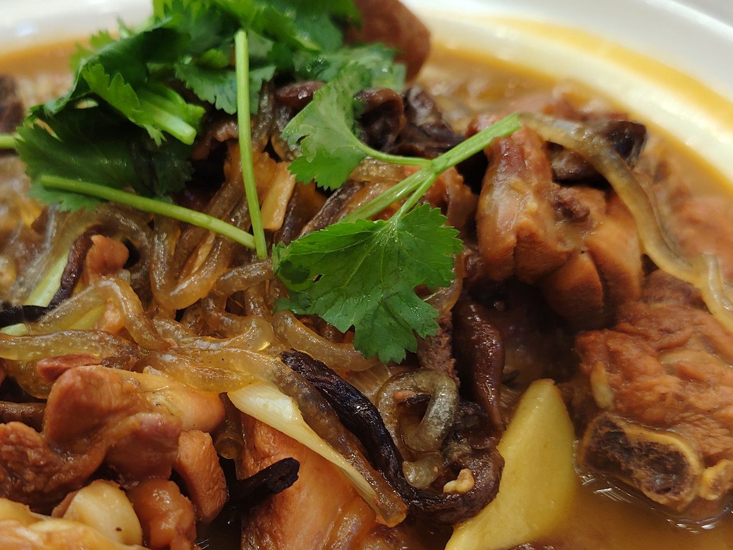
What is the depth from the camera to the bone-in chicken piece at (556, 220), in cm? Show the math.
Edges: (521, 127), (599, 325)
Physical size across the view ≈ 4.3 cm
Apparent size = √((599 − 521)² + (325 − 127)²) = 213 px
Focal length ≈ 1030 px
Distance from the camera = focal length × physical size / apparent size = 1030 × 4.3 / 213 = 20.8 cm
